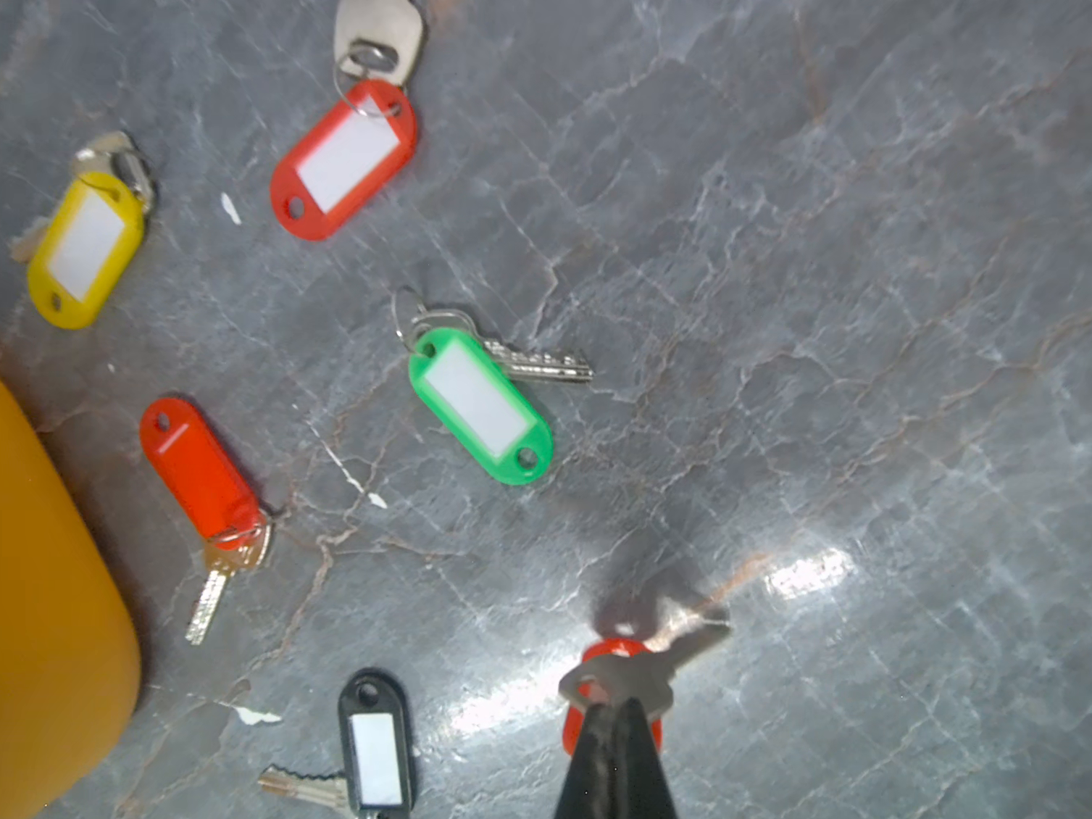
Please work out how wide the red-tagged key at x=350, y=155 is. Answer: 2.4 cm
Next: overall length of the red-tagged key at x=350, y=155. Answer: 4.9 cm
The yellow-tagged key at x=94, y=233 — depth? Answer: 14.3 cm
